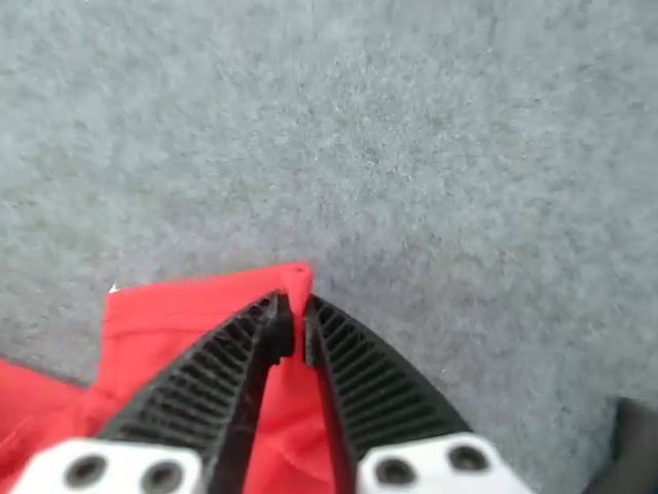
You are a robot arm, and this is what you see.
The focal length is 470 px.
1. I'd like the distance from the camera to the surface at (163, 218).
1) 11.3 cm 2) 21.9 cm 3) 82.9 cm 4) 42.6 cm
2
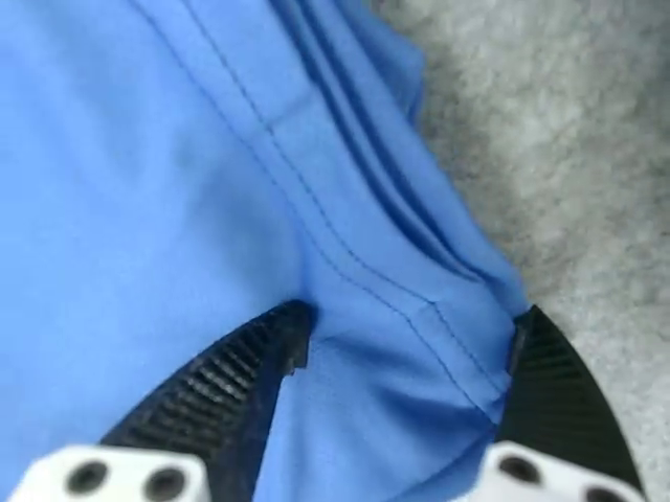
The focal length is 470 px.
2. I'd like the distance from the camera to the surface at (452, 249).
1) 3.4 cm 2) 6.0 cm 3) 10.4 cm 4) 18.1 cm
3
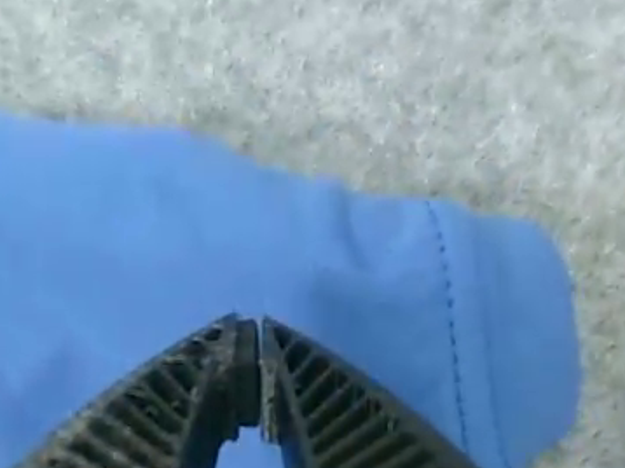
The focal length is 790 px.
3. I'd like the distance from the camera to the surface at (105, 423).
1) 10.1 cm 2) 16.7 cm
1
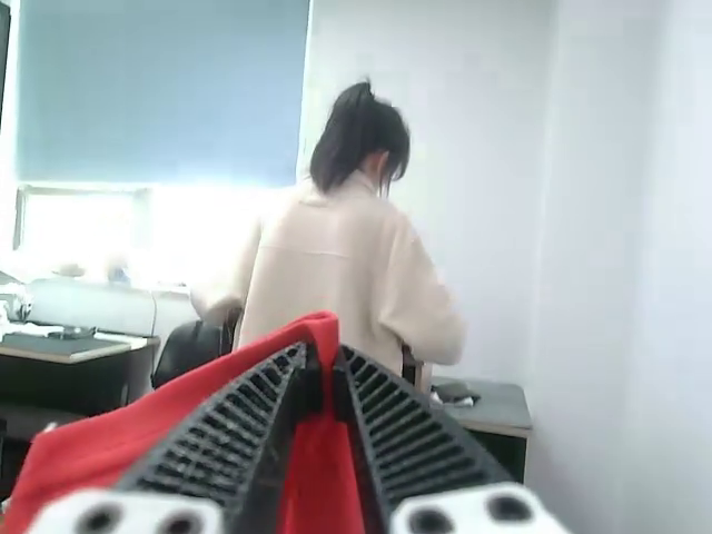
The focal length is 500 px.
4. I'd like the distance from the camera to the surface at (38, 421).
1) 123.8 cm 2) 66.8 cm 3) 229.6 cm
3
